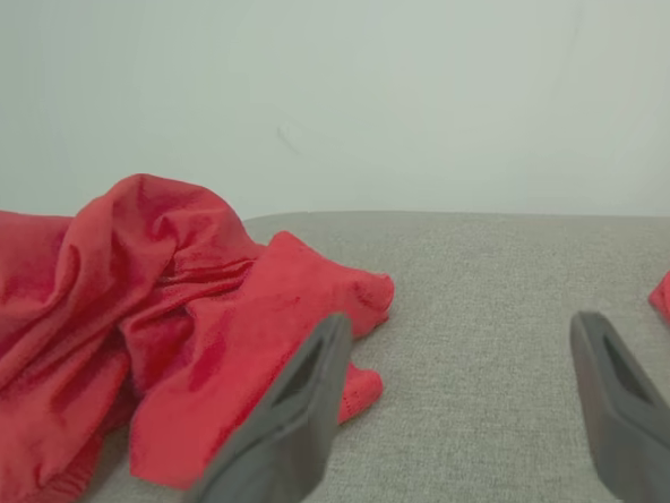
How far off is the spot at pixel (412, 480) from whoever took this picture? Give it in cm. 21.1 cm.
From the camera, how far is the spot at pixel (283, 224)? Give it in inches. 20.3 in.
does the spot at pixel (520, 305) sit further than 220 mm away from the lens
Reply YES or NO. YES.
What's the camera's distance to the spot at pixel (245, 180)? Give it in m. 0.696 m.
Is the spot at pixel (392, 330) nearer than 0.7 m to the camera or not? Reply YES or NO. YES.
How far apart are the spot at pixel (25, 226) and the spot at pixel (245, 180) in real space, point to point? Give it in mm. 461 mm.
